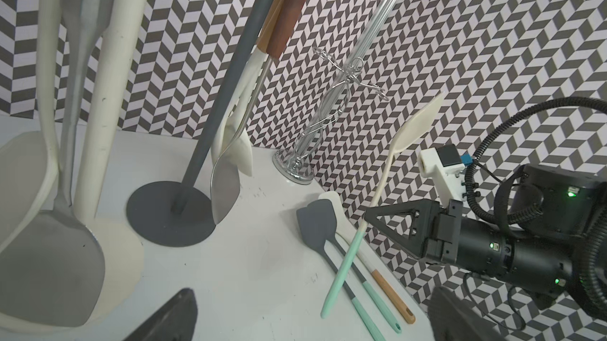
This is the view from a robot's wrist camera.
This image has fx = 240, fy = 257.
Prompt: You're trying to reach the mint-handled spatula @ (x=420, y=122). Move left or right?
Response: right

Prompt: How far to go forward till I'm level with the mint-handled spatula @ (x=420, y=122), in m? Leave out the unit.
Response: 0.255

